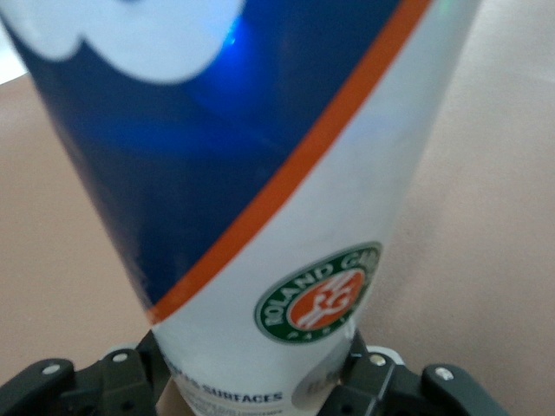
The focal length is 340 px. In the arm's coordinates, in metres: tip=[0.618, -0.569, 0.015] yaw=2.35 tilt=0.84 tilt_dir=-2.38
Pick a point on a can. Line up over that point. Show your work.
Can: pixel (244, 136)
Where the gripper would land: (260, 349)
Error right in the picture ≈ 0.003 m
Error up in the picture ≈ -0.017 m (as if seen from straight overhead; perspective puts the point's pixel above the landing spot)
Picture right, in the arm's axes = (cos(yaw), sin(yaw)) = (cos(2.35), sin(2.35)) = (-0.703, 0.711)
Picture up, in the arm's axes = (-sin(yaw), cos(yaw)) = (-0.711, -0.703)
Move = error right × picture right + error up × picture up = 0.003 × (-0.703, 0.711) + (-0.017) × (-0.711, -0.703) = (0.010, 0.014) m
Target = tip + move = (0.618, -0.569) + (0.010, 0.014) = (0.628, -0.555) m
Length of the move = √(0.010² + 0.014²) = 0.017 m
Already lined up (within 0.02 m)? 0.017 < 0.02, so yes
